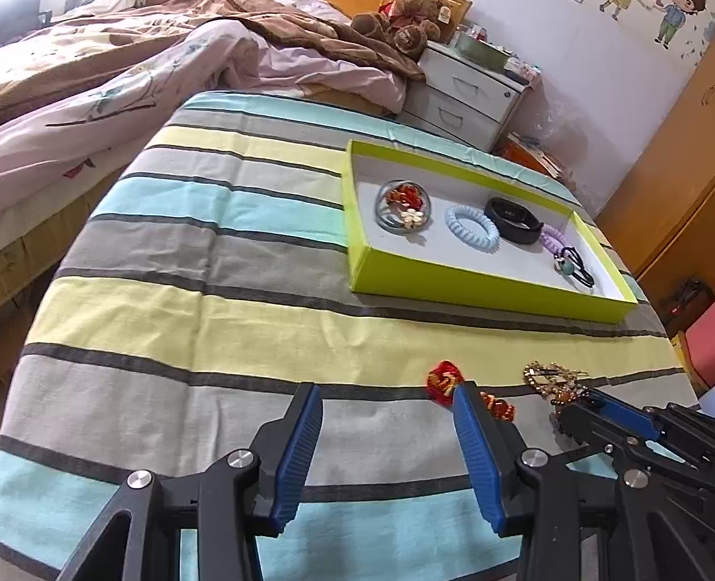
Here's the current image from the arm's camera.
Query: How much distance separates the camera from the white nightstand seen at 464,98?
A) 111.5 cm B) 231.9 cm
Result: A
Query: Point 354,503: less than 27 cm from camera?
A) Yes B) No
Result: A
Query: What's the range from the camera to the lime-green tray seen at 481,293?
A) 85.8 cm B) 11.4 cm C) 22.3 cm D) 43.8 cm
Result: C
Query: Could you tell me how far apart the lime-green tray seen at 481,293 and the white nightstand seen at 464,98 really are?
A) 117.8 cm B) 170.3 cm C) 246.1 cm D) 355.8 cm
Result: A
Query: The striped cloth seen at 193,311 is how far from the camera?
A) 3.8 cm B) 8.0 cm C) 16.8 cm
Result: C
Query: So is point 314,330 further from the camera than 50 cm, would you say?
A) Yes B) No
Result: B
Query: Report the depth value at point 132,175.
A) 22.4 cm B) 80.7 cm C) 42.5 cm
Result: A
